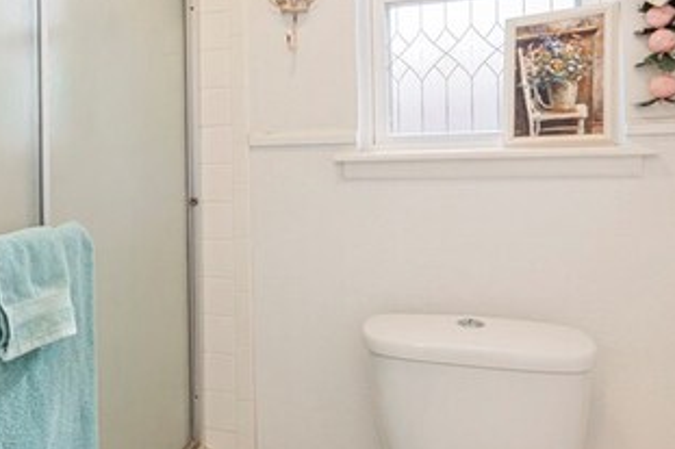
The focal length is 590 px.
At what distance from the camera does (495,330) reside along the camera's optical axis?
1393 millimetres

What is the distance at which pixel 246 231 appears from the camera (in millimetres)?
1580

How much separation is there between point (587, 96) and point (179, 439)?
4.25ft

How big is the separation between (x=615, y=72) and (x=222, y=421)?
129 cm

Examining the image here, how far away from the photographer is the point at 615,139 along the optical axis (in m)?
1.50

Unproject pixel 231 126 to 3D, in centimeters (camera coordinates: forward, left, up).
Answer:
(156, 29, 27)

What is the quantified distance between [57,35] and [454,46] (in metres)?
1.03

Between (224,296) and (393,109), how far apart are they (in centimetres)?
69

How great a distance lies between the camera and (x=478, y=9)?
160 cm

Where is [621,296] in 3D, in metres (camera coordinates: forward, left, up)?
(1.48, -0.58, -0.14)

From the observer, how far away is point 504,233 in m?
1.50

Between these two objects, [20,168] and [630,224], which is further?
[630,224]

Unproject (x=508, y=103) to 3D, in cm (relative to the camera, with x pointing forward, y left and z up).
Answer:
(153, -39, 30)

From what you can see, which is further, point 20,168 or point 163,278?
point 163,278

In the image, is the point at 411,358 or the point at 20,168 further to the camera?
the point at 411,358

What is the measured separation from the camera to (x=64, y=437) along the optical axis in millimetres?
869

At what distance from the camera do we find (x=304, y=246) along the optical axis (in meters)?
1.56

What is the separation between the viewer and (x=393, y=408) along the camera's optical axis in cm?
137

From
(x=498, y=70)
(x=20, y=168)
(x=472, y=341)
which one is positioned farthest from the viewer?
(x=498, y=70)

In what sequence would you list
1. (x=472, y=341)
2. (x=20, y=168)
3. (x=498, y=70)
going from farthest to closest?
(x=498, y=70) → (x=472, y=341) → (x=20, y=168)

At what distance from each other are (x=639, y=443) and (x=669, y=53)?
2.73 feet

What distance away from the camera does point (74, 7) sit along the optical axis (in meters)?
1.03

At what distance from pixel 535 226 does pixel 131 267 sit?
92 cm
